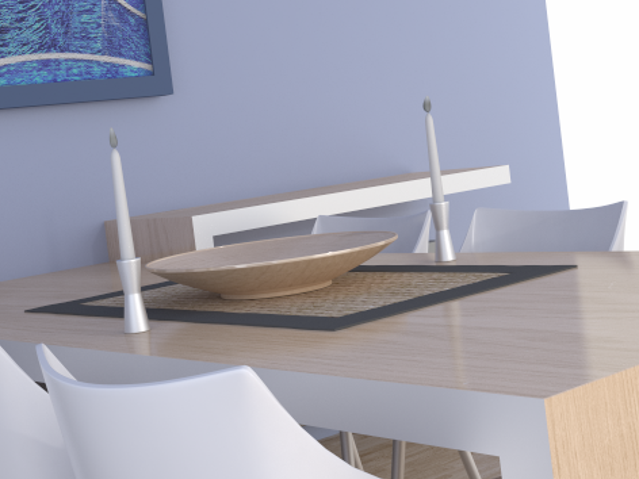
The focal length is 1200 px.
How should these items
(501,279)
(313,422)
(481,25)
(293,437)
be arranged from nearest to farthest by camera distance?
(293,437) → (313,422) → (501,279) → (481,25)

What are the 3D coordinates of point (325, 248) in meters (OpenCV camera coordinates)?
(0.01, 0.02, 2.51)

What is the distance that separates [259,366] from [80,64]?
2058 millimetres

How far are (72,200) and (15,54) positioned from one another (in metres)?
0.46

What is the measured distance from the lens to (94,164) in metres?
3.53

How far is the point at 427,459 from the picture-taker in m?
3.68

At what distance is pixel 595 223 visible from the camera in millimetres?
2692

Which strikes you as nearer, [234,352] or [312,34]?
[234,352]

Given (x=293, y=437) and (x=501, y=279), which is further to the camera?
(x=501, y=279)

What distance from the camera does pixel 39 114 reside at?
11.2ft

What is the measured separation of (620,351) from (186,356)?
631mm

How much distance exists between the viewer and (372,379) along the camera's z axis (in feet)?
4.61

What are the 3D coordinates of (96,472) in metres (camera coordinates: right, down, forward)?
(-0.25, 0.26, 1.35)

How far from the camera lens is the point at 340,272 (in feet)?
7.36

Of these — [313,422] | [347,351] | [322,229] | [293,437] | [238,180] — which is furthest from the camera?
[238,180]

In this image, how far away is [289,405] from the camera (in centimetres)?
153

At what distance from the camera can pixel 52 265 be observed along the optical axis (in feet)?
11.3

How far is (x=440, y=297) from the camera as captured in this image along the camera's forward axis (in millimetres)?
1981

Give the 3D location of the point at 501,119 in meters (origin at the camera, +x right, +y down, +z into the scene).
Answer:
(0.72, -0.47, 4.71)

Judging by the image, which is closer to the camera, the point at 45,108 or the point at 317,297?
the point at 317,297

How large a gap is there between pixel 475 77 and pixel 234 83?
116cm

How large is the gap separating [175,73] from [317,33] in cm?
61

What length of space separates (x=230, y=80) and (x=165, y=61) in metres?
0.30
